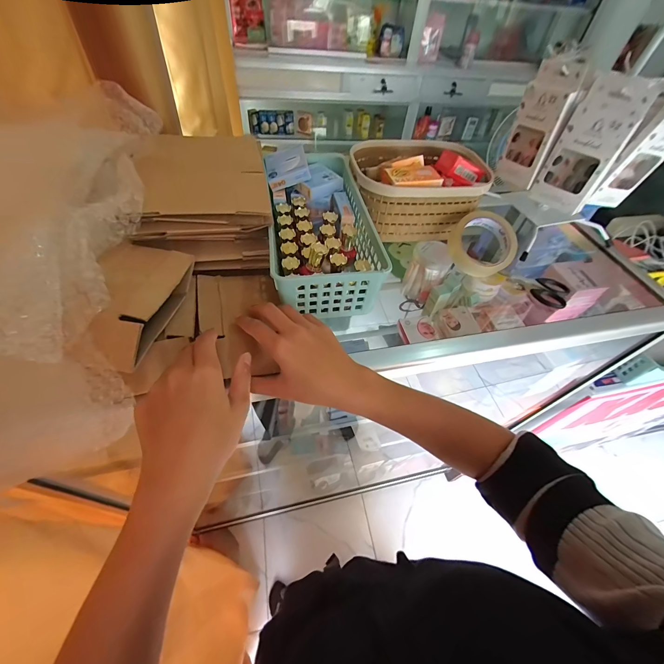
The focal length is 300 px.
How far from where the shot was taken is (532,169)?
1.450ft

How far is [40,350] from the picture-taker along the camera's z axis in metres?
0.25

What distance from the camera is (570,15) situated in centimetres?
161.5

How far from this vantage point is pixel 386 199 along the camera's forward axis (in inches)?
17.42

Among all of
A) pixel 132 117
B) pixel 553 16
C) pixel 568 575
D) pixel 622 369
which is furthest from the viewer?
pixel 553 16

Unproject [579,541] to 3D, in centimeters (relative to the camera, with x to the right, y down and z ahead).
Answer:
(19.0, 16.1, 23.2)

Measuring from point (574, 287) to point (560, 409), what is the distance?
334mm

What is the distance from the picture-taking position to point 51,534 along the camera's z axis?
1.067ft

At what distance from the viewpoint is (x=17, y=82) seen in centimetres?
39.0

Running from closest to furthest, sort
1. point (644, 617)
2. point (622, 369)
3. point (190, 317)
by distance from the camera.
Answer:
point (644, 617)
point (190, 317)
point (622, 369)

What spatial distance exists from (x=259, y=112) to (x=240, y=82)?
13.9 centimetres

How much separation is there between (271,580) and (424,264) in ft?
3.72

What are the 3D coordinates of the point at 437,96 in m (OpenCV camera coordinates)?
(0.550, -1.228, 1.569)

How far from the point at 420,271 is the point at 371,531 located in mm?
1003

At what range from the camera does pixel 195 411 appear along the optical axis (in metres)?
0.23

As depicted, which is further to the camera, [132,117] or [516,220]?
[516,220]

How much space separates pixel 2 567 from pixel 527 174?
754mm

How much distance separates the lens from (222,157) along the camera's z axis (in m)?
0.41

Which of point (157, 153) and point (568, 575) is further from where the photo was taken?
point (157, 153)

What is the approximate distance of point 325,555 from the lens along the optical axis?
3.549 feet

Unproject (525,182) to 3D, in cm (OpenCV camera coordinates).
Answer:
(29.7, -22.9, 46.3)

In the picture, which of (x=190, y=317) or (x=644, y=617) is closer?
(x=644, y=617)

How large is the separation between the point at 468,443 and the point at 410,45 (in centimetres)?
194.5
